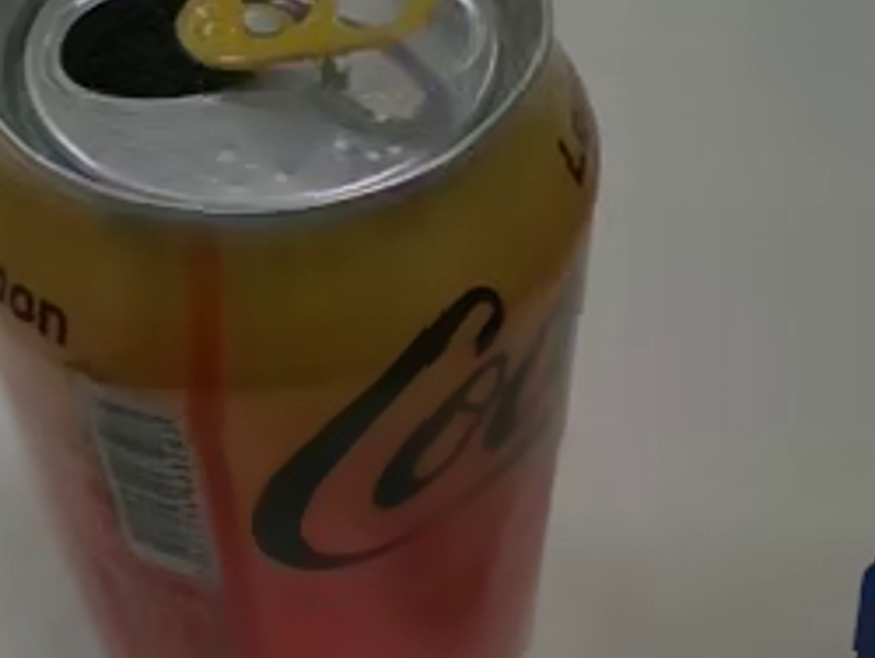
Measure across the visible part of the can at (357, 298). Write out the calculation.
Real size: about 6.1 cm
Edges: (22, 423), (593, 211)
Apparent size = sqrt((593 - 22)^2 + (423 - 211)^2) = 609 px
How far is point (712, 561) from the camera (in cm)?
22.7
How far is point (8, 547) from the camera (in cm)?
23.2
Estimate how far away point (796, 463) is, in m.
0.239
